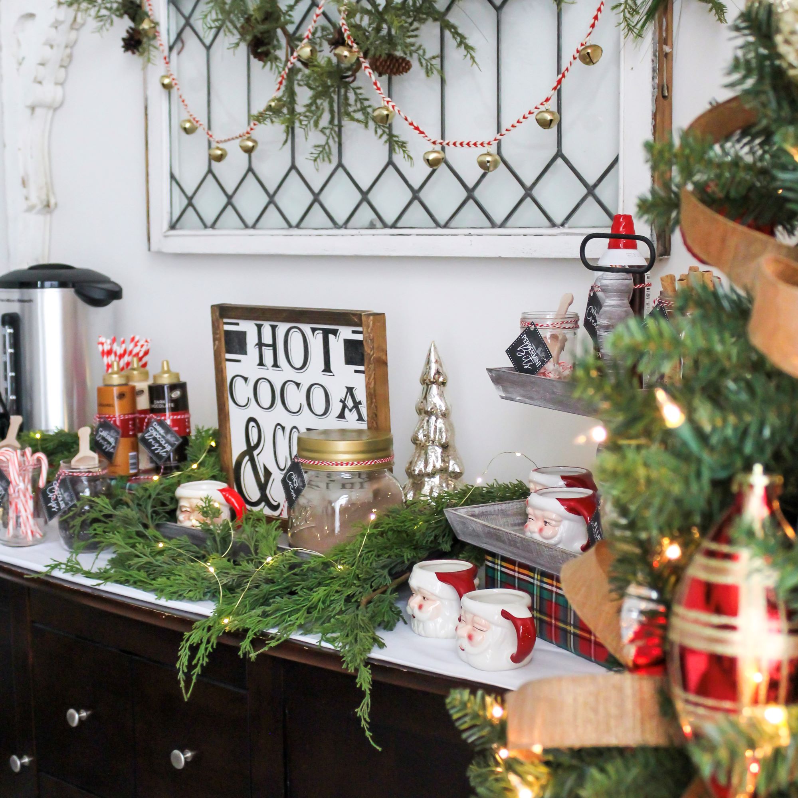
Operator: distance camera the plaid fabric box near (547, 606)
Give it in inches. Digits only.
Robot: 65.4
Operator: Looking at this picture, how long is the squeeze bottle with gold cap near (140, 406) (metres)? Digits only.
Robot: 0.176
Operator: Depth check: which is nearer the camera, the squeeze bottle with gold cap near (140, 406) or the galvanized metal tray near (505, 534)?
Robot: galvanized metal tray
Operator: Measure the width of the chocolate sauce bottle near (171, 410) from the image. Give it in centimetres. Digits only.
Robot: 5.8
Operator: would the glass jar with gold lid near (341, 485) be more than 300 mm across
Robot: No
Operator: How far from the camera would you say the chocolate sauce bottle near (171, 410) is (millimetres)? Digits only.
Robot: 2133
